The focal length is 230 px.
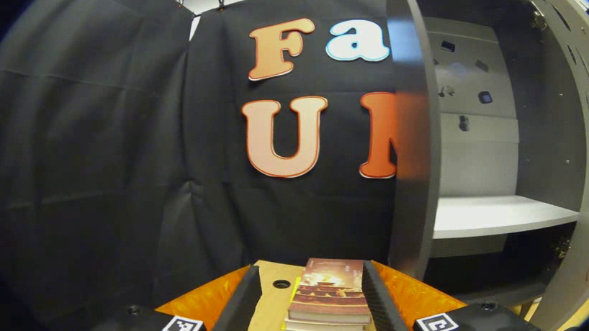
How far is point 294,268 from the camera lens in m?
0.746

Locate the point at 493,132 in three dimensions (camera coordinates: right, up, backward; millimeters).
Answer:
(537, 103, -445)

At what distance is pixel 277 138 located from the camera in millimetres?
810

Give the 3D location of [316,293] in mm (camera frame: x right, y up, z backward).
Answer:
(43, -314, -426)

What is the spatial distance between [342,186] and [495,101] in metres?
0.577

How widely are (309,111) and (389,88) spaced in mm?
289

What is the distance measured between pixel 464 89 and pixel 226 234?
104.5cm

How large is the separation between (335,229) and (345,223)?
44mm

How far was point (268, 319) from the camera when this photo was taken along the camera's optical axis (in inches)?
17.99

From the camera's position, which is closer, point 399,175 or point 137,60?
point 399,175

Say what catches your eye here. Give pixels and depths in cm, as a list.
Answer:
- grey cabinet (413,139): 36.4 cm

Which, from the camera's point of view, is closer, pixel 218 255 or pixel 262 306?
pixel 262 306

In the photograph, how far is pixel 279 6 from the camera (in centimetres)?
84.1

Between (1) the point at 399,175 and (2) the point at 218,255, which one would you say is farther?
(2) the point at 218,255

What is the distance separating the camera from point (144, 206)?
66.9 cm

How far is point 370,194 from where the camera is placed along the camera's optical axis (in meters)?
0.707

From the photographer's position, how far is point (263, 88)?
830 millimetres

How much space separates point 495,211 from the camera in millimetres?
294
